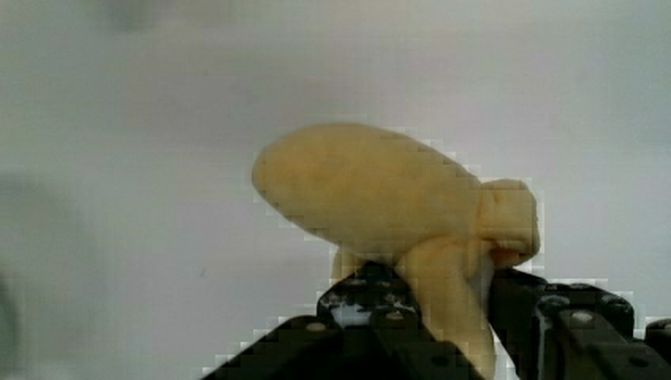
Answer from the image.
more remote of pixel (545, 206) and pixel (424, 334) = Pixel (545, 206).
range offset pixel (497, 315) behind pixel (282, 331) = 47 millimeters.
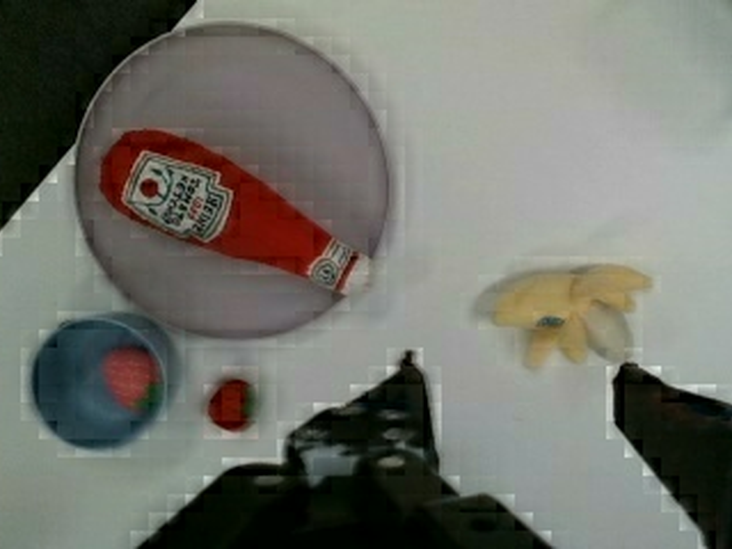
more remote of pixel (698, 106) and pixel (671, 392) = Pixel (698, 106).
